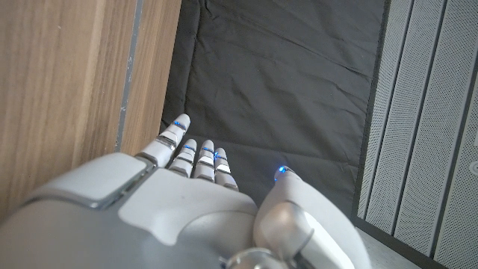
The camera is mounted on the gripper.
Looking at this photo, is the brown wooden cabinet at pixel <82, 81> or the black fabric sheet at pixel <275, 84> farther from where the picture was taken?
the black fabric sheet
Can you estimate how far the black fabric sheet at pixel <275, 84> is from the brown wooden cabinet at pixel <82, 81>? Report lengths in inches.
about 21.3 inches
